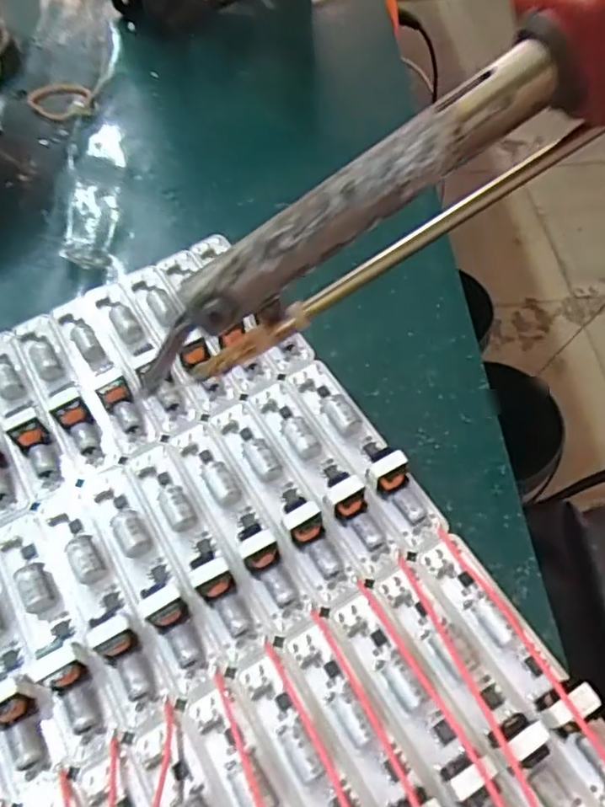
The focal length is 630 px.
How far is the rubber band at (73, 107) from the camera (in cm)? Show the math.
Opposite edges: (26, 101), (93, 101)
Actual size ≈ 3.4 cm
Size in the image = 93 − 26 = 67 px
Depth = focal length × actual size / size in the image = 630 × 3.4 / 67 = 32.0 cm
